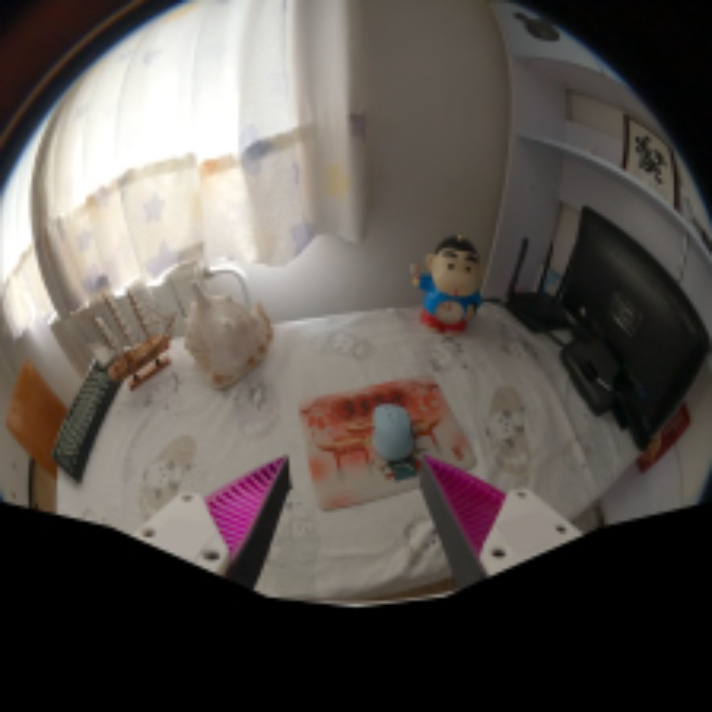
(1) The spot at (268, 138) is less than 75 cm from camera, true?
A. Yes B. No
Solution: A
(2) What's the distance to the spot at (576, 351) from the camera position?
A. 33.7 cm B. 52.6 cm
Solution: B
(3) Give me the depth of the spot at (519, 351).
A. 107.9 cm B. 362.0 cm C. 58.9 cm D. 197.6 cm
Solution: C
